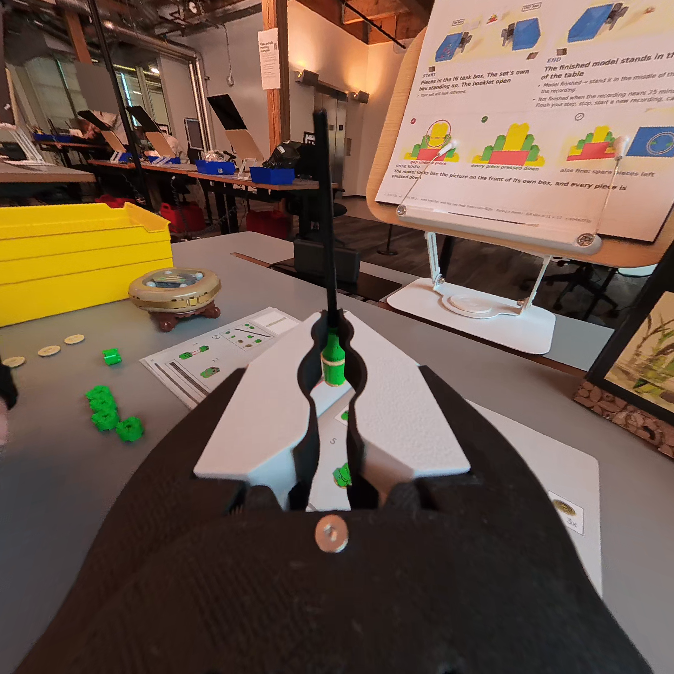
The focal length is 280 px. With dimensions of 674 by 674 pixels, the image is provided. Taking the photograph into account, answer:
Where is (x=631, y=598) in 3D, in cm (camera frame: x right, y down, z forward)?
(15.7, 13.9, 15.1)

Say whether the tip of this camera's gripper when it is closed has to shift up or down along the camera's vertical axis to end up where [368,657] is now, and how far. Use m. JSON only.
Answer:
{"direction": "down", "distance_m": 0.056}

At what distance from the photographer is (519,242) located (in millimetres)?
302

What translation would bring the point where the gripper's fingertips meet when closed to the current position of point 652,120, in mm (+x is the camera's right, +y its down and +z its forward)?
(273, -173, 90)

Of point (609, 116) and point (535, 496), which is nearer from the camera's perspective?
point (535, 496)

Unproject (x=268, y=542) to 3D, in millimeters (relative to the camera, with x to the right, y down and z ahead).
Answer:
(-12, 36, 49)

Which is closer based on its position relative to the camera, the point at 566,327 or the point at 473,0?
the point at 473,0

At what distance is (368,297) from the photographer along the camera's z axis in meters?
0.467

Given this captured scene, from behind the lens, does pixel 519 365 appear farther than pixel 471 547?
Yes

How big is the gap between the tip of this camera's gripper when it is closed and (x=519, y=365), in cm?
27.7

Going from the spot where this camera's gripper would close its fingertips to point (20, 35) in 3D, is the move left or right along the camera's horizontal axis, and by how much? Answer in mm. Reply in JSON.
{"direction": "left", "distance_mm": 5536}

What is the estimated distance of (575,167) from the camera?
0.897ft

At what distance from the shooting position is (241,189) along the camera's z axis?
2463 millimetres

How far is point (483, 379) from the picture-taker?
0.987 ft

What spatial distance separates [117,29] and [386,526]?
299.33 inches

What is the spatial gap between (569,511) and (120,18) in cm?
806.8

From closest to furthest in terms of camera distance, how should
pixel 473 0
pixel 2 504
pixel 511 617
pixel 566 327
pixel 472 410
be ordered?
pixel 511 617 < pixel 472 410 < pixel 2 504 < pixel 473 0 < pixel 566 327

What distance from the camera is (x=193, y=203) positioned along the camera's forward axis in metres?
3.655

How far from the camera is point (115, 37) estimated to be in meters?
4.682

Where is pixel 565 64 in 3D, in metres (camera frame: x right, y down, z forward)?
(0.220, -0.262, 0.272)

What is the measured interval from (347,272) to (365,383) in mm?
438

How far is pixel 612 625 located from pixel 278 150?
2366 mm

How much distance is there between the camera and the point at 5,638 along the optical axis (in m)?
0.127

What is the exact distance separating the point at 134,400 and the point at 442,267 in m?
1.993

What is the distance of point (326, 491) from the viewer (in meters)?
0.189

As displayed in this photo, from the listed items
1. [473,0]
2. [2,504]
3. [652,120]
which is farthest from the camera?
[473,0]

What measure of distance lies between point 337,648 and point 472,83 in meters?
0.457
